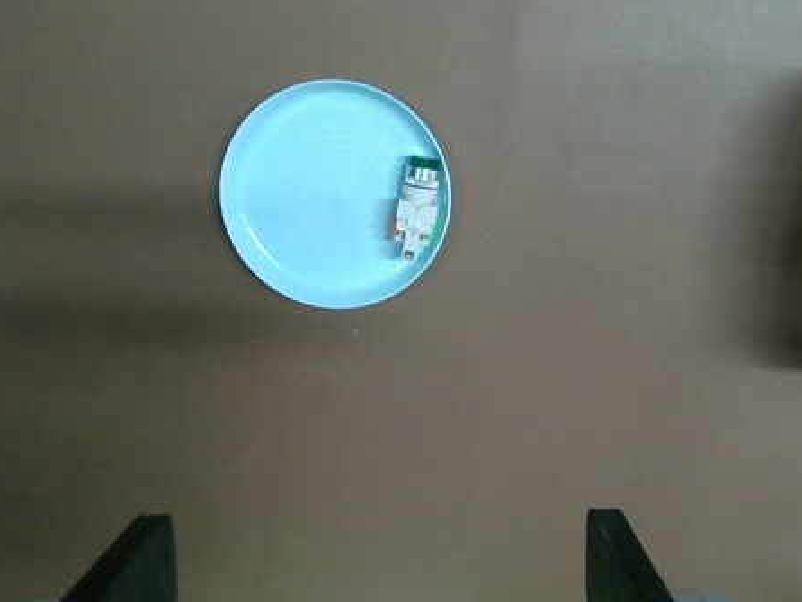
Question: Based on the wrist camera image, which vertical direction must the end effector shift to point directly at the blue plate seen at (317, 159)? Answer in a sentence.
Answer: In the wrist camera frame, the gripper points at the blue plate by going up.

Question: How far is the blue plate beyond where the jaws currently end, along the gripper axis? Answer in a sentence.
Answer: The fingertips would draw even with the blue plate after a forward move of 41.0 cm.

Question: Should the end effector go left or right so it's aligned with the blue plate? Answer in a sentence.
Answer: To center on the blue plate, the arm must translate left.

